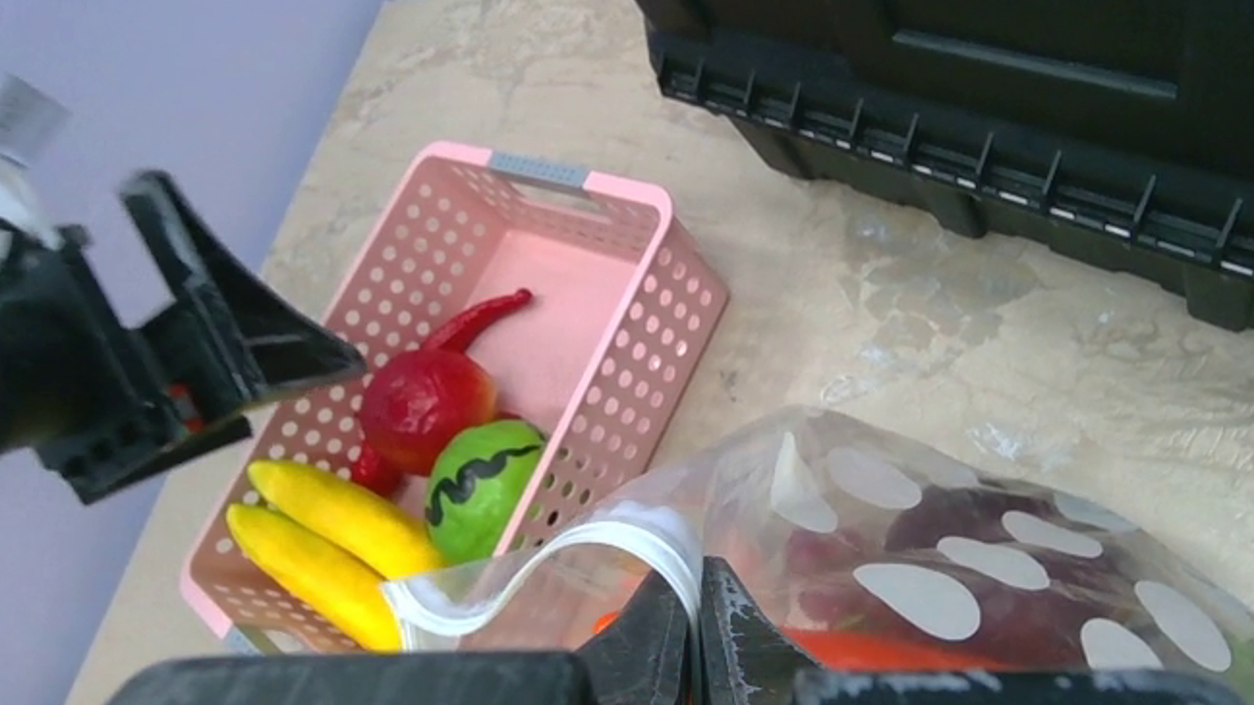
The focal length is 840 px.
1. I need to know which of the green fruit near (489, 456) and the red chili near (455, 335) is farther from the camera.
The red chili, I'd say.
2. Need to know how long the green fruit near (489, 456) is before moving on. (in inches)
Around 2.8 in long.
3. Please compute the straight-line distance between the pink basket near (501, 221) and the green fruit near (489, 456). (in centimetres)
Straight line: 21.1 cm.
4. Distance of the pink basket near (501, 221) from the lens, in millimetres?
Somewhere near 555 mm.
